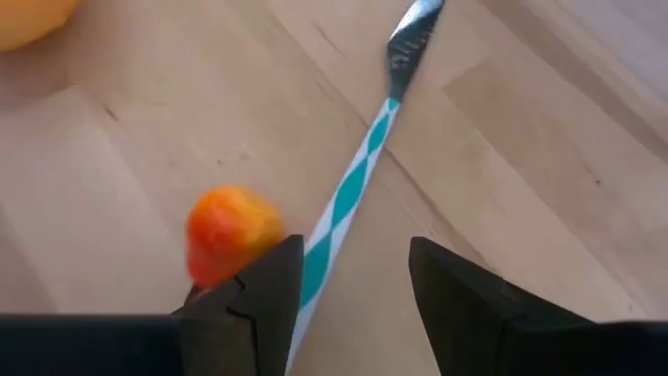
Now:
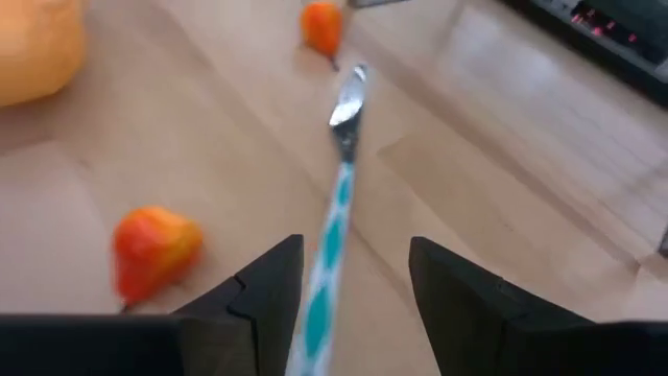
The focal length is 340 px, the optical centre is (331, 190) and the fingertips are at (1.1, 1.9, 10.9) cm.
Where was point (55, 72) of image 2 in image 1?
[58, 1]
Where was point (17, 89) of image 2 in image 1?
[20, 31]
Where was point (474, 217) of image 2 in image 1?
[555, 168]
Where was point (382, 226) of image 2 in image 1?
[447, 181]
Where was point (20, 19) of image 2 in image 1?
out of view
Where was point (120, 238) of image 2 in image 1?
[194, 226]
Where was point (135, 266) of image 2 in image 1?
[208, 255]
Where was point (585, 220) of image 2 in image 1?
out of view
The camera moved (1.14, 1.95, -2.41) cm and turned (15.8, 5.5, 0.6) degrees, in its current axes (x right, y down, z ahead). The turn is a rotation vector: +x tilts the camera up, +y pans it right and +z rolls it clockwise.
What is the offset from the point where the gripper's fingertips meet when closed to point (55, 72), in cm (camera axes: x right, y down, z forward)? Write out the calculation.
Match in image 1: (58, 1)
Lens distortion: small
Without the rotation = (58, 1) rotated by (-15.8, -5.5, -0.6) degrees = (33, 103)
Parallax in y = 103 - 72 = 31 px
Pixels from centre = 103 - 190 = -87 px
Depth = (focal length · move down - pixels from centre · move ahead) / parallax = (340 · 1.95 - (-87) · (-2.41)) / 31 = (663 - 209.67) / 31 = 453.33 / 31 = 14.6 cm
Right of the camera ≈ -12.0 cm
Down from the camera ≈ -5.1 cm
From the fingertips = (right, down, depth) - fingertips = (-12.0, -5.1, 14.6) - (1.1, 1.9, 10.9) = (-13.1, -7.0, 3.7) cm
Is that point where the fingertips would close? no
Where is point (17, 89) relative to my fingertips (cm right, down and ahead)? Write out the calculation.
Match in image 1: (20, 31)
Lens distortion: small
Without the rotation = (20, 31) rotated by (-15.8, -5.5, -0.6) degrees = (-15, 129)
Parallax in y = 129 - 89 = 40 px
Pixels from centre = 129 - 190 = -61 px
Depth = (focal length · move down - pixels from centre · move ahead) / parallax = (340 · 1.95 - (-61) · (-2.41)) / 40 = (663 - 147.01) / 40 = 515.99 / 40 = 12.9 cm
Right of the camera ≈ -12.1 cm
Down from the camera ≈ -3.9 cm
From the fingertips = (right, down, depth) - fingertips = (-12.1, -3.9, 12.9) - (1.1, 1.9, 10.9) = (-13.2, -5.8, 2.0) cm
Is that point where the fingertips would close? no
